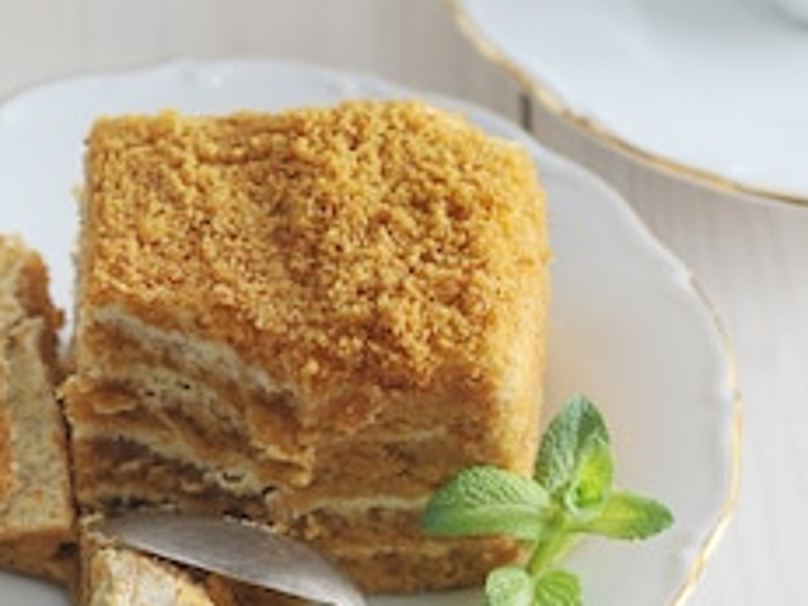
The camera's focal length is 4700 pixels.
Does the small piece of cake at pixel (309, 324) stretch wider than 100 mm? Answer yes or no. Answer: no
